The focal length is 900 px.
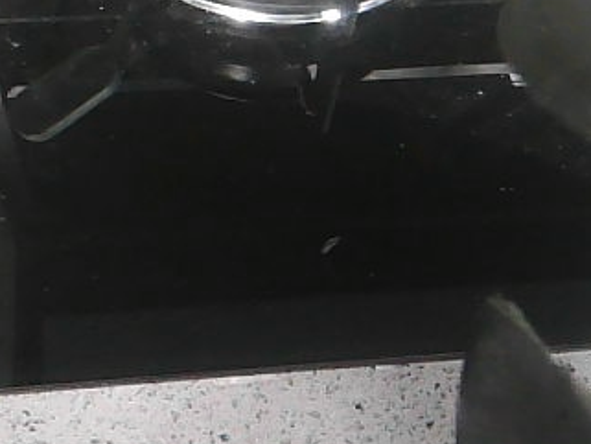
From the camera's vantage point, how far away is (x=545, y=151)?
37.0 cm

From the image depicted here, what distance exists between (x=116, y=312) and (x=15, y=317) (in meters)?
0.035

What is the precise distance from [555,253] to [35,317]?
0.635 feet

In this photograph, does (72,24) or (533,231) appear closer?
(533,231)

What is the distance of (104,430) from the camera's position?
301 mm

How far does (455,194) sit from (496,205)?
0.63 inches

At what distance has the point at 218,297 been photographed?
0.327 m

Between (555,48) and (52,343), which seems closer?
(52,343)

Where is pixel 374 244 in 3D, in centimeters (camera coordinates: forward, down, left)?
(34.3, 0.8, -3.0)

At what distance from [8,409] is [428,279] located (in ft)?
0.510

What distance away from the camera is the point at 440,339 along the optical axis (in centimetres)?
32.7

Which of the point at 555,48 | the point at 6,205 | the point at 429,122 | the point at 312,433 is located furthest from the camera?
the point at 555,48

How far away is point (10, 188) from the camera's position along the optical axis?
34.0 centimetres

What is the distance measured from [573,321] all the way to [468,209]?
0.056 metres

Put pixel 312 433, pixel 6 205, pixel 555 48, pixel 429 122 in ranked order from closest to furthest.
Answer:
pixel 312 433 → pixel 6 205 → pixel 429 122 → pixel 555 48

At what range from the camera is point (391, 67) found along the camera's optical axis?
1.263 feet

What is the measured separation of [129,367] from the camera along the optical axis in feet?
1.021

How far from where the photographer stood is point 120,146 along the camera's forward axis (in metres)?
0.354

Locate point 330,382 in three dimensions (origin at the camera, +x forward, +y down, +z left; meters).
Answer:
(0.318, 0.056, -0.012)

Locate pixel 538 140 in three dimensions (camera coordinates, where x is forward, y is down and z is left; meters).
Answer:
(0.373, -0.033, -0.099)

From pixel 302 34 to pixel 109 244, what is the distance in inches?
5.05

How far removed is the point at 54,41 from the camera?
376mm

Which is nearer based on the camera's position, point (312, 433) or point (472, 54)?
point (312, 433)
